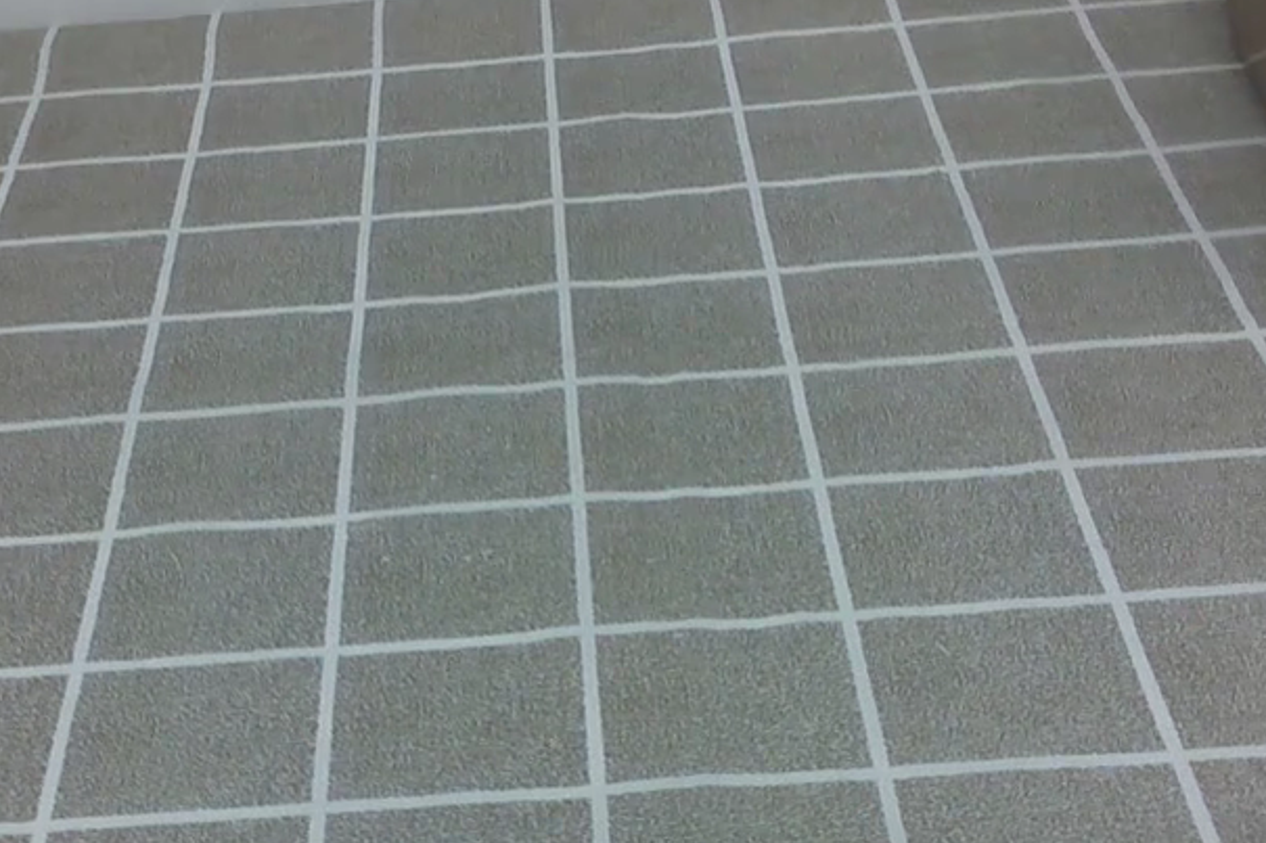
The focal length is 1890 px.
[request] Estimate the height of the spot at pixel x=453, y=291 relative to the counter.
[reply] 0mm
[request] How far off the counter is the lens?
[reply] 237mm
